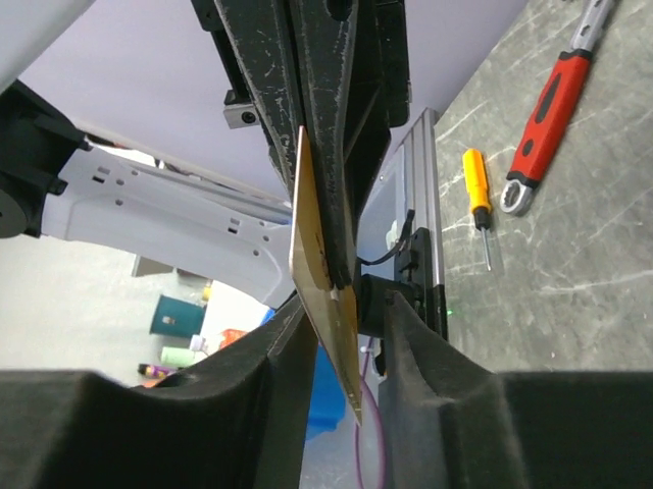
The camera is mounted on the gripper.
Operator: How much distance separates the camera from the spot at (576,36), in cm?
Robot: About 32.6 cm
Operator: How much further from the camera does the spot at (272,439) appear to be than the spot at (622,387), in cm?
Robot: About 4.9 cm
Operator: What's the range from the camera to the spot at (267,350), in cm?
Robot: About 9.1 cm
Operator: How far back from the lens is the spot at (381,325), in cm?
Robot: About 43.7 cm
